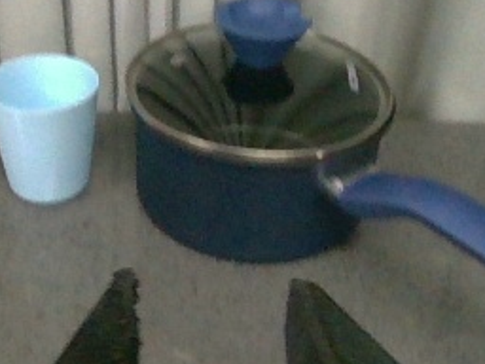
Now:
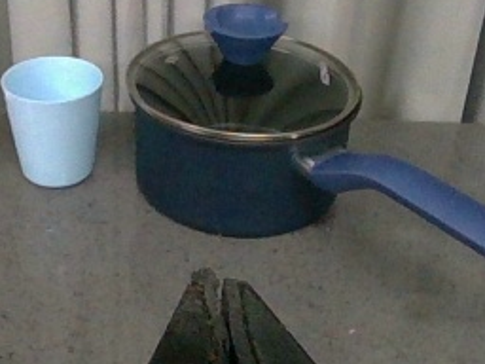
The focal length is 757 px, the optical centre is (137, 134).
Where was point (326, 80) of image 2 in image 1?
[355, 85]
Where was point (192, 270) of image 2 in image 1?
[201, 305]
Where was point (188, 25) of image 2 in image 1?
[196, 16]
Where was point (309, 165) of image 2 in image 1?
[337, 188]
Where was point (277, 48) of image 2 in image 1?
[297, 46]
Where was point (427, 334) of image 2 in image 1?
out of view
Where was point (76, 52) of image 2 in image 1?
[70, 47]
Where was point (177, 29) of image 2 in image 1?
[182, 22]
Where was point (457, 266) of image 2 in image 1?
out of view
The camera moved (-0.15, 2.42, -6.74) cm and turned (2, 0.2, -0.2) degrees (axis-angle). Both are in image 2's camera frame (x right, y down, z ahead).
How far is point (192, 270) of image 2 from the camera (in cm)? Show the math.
Match in image 1: (201, 305)
Lens distortion: small
Without the rotation = (201, 305) rotated by (-2, -0.2, 0.2) degrees = (198, 333)
Parallax in y = 333 - 270 = 63 px
Pixels from centre = 333 - 134 = 199 px
Depth = (focal length · move down - pixels from centre · move ahead) / parallax = (757 · 2.42 - 199 · (-6.74)) / 63 = (1831.94 - (-1341.26)) / 63 = 3173.2 / 63 = 50.4 cm
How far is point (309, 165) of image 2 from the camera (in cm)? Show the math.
Match in image 1: (337, 188)
Lens distortion: small
Without the rotation = (337, 188) rotated by (-2, -0.2, 0.2) degrees = (335, 215)
Parallax in y = 215 - 165 = 50 px
Pixels from centre = 215 - 134 = 81 px
Depth = (focal length · move down - pixels from centre · move ahead) / parallax = (757 · 2.42 - 81 · (-6.74)) / 50 = (1831.94 - (-545.94)) / 50 = 2377.88 / 50 = 47.6 cm
